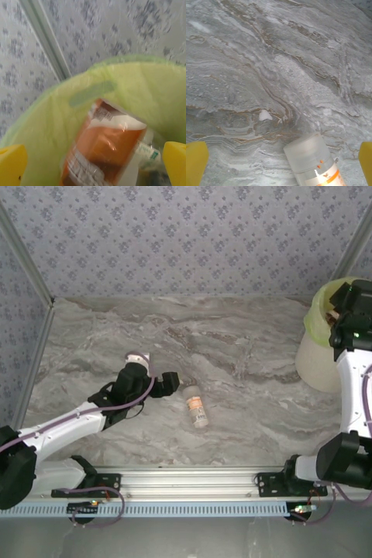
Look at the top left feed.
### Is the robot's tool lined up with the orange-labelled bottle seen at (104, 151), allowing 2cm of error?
No.

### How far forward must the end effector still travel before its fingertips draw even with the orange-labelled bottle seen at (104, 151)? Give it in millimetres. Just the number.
46

